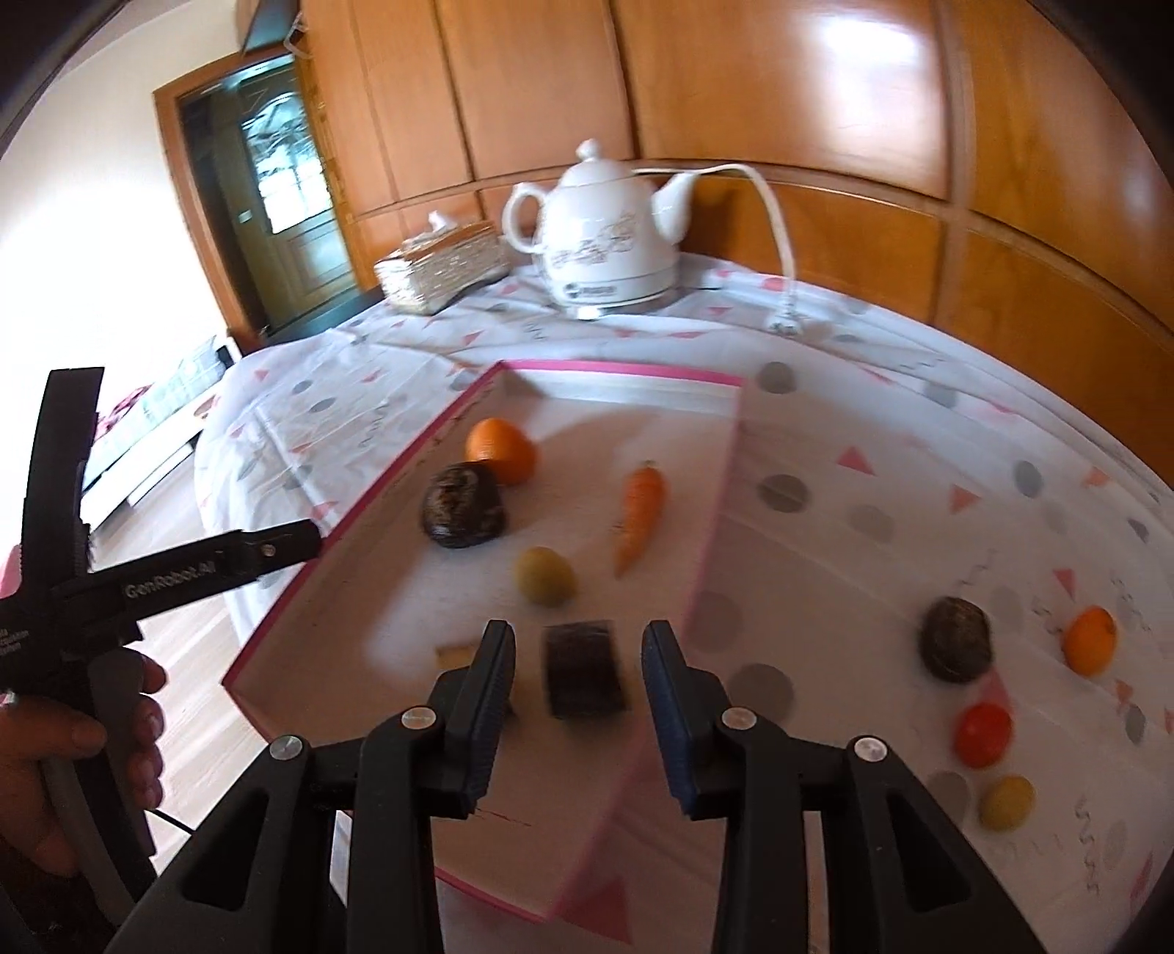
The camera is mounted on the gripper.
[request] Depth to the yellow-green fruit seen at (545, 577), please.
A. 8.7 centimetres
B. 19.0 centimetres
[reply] B
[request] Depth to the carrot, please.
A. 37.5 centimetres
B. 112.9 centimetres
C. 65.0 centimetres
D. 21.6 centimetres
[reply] D
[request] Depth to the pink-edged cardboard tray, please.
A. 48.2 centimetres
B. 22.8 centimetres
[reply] B
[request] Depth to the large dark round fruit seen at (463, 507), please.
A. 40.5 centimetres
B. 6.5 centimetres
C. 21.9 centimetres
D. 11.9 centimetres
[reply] C
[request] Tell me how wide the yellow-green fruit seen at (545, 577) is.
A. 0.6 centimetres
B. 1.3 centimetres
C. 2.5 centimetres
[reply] C
